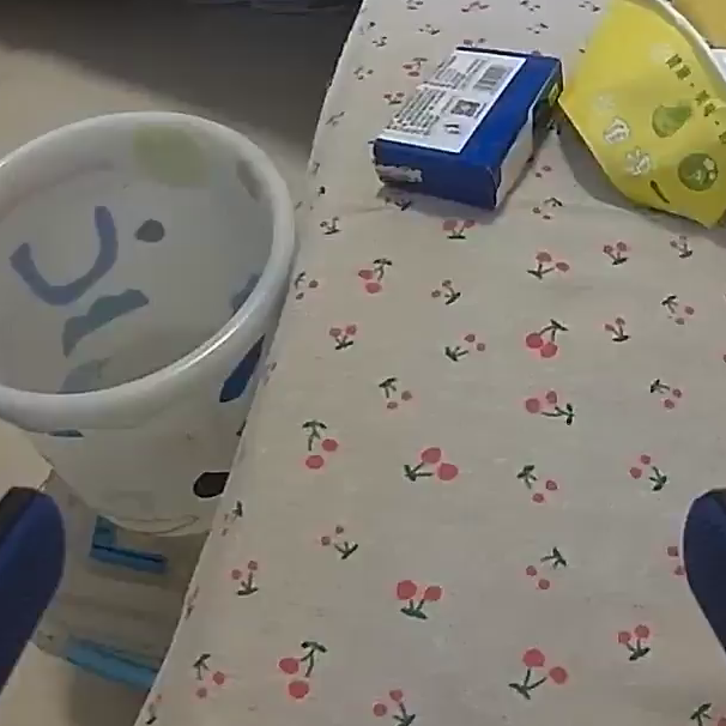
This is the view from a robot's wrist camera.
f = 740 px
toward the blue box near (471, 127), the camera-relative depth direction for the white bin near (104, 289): closer
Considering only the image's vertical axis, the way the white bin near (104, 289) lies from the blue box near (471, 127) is down.
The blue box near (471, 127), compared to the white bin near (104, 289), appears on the right side in the image.
